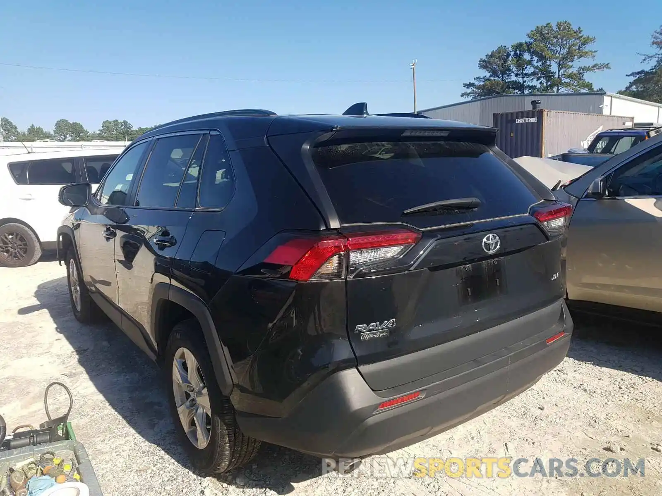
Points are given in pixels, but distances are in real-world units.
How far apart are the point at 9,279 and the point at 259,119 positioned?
7.12 metres

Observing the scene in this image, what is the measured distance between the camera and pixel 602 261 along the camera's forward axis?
3906 millimetres

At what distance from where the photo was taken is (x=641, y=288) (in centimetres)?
371

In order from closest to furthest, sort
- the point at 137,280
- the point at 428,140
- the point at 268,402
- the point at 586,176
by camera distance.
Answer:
1. the point at 268,402
2. the point at 428,140
3. the point at 137,280
4. the point at 586,176

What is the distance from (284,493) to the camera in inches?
99.9

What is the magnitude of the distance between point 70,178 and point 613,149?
12129 millimetres

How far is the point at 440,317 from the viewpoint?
6.81 feet

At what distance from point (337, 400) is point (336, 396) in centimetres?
2

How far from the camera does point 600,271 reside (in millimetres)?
3928

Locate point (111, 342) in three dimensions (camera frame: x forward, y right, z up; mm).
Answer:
(4742, -2060, -882)

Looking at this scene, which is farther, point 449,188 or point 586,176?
point 586,176

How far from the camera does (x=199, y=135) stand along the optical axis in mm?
2846

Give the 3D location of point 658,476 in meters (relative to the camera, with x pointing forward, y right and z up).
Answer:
(2.56, 1.66, -1.16)

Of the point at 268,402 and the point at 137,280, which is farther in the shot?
the point at 137,280

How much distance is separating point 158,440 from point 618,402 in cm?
292

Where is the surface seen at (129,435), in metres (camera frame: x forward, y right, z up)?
(3.12, -1.24, -1.16)

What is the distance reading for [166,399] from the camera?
3.56 m

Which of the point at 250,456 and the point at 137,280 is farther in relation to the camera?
the point at 137,280

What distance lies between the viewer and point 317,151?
2135 millimetres

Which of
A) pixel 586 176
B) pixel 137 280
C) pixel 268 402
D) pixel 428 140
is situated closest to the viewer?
pixel 268 402

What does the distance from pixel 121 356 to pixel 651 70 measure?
78472 mm

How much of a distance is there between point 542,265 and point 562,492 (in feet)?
3.66

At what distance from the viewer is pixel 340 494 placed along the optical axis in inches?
98.8
